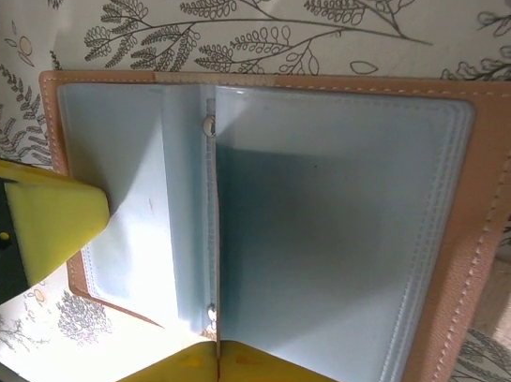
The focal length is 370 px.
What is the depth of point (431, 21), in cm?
8.0
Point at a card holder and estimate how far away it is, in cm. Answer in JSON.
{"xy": [335, 192], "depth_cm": 10.0}
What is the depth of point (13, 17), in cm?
14.7
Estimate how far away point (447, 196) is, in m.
0.086
